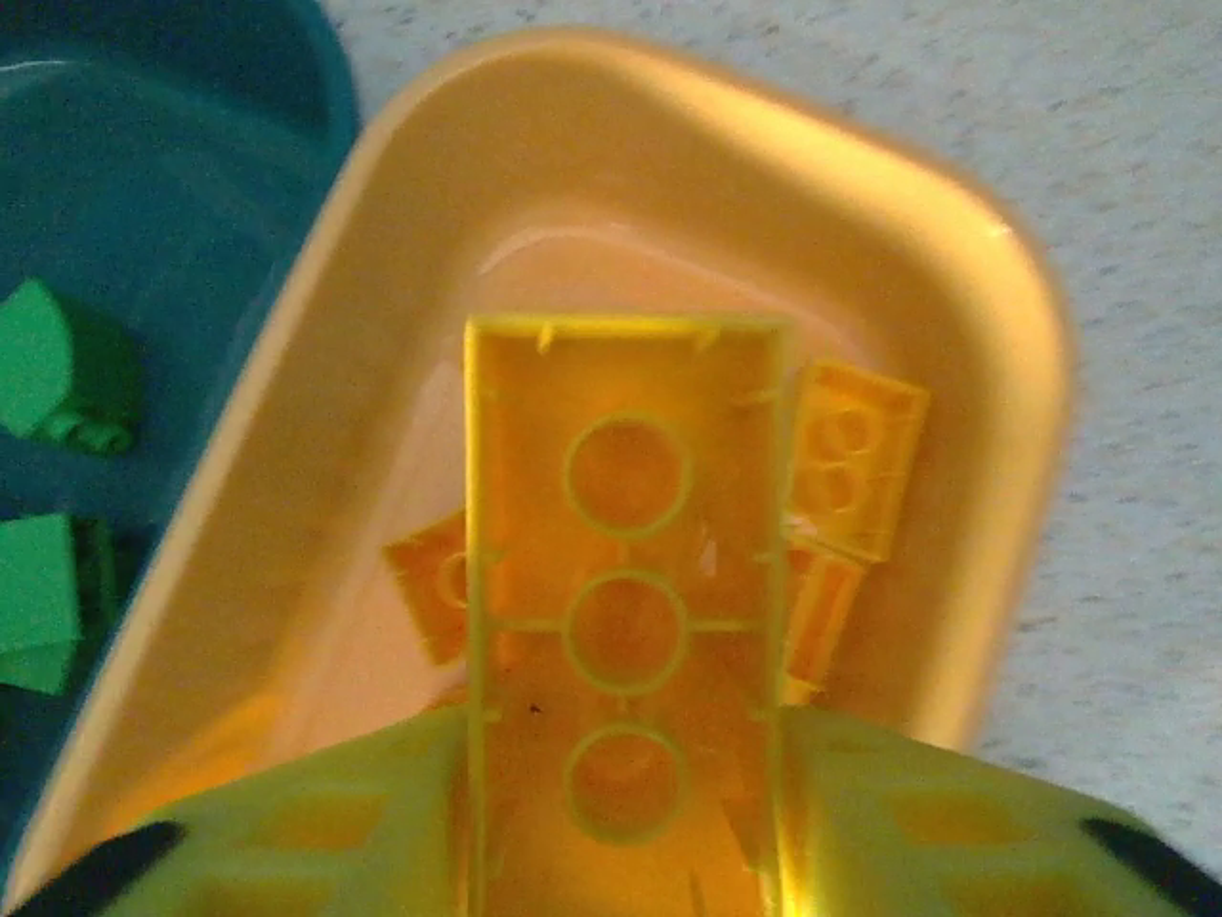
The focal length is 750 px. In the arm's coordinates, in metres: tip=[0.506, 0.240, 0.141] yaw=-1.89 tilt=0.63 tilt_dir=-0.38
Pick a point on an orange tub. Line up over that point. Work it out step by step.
Orange tub: at (631, 213)
Where the gripper would land: (625, 743)
Gap right in the image ≈ 0.008 m
Gap up in the image ≈ 0.127 m
Image right, in the arm's axes = (cos(yaw), sin(yaw)) = (cos(-1.89), sin(-1.89)) = (-0.314, -0.949)
Image up, in the arm's axes = (-sin(yaw), cos(yaw)) = (0.949, -0.314)
Move = gap right · image right + gap up · image up = 0.008 · (-0.314, -0.949) + 0.127 · (0.949, -0.314) = (0.118, -0.047) m
Goal = tip + move = (0.506, 0.240) + (0.118, -0.047) = (0.624, 0.193) m
Length of the move = √(0.118² + (-0.047)²) = 0.127 m
Lined up before the move (within 0.02 m)? 0.127 ≥ 0.02, so no
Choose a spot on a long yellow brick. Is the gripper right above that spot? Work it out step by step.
Long yellow brick: at (625, 556)
Where the gripper would land: (625, 743)
Gap right in the image ≈ -0.001 m
Gap up in the image ≈ 0.022 m
Image right, in the arm's axes = (cos(yaw), sin(yaw)) = (cos(-1.89), sin(-1.89)) = (-0.314, -0.949)
Image up, in the arm's axes = (-sin(yaw), cos(yaw)) = (0.949, -0.314)
Move = gap right · image right + gap up · image up = -0.001 · (-0.314, -0.949) + 0.022 · (0.949, -0.314) = (0.021, -0.006) m
Goal = tip + move = (0.506, 0.240) + (0.021, -0.006) = (0.527, 0.234) m
Length of the move = √(0.021² + (-0.006)²) = 0.022 m
Lined up (within 0.02 m)? 0.022 ≥ 0.02, so no
